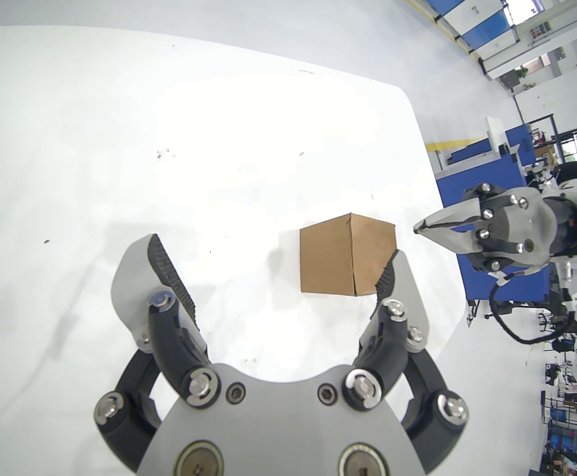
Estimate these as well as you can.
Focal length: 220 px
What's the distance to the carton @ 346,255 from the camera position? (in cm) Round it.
roughly 21 cm
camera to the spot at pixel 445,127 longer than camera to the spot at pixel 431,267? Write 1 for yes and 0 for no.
1
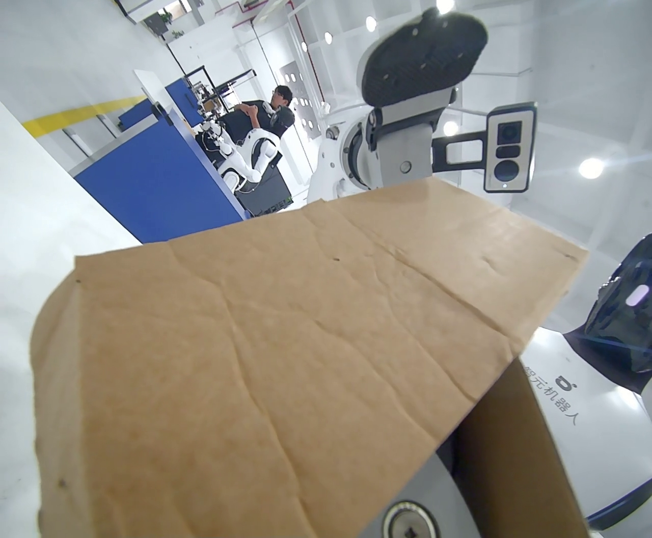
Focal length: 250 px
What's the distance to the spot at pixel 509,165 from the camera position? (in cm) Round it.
roughly 19 cm
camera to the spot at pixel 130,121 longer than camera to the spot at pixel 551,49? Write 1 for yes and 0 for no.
0
